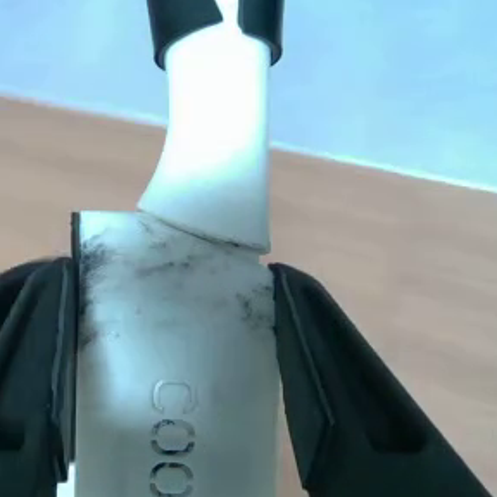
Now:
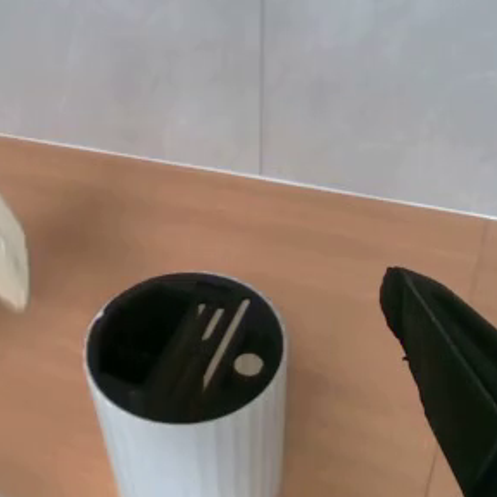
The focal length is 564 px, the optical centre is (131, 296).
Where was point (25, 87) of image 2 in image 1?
out of view
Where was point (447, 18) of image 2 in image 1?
out of view
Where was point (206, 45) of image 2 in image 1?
out of view
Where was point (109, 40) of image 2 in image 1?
out of view
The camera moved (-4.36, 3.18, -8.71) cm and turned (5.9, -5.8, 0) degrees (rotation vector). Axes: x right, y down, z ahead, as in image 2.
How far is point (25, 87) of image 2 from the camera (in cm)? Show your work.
Match in image 1: out of view, so can't triangulate
Estimated depth: about 99.3 cm
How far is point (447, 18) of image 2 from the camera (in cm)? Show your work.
Match in image 1: out of view, so can't triangulate
Estimated depth: about 62.0 cm
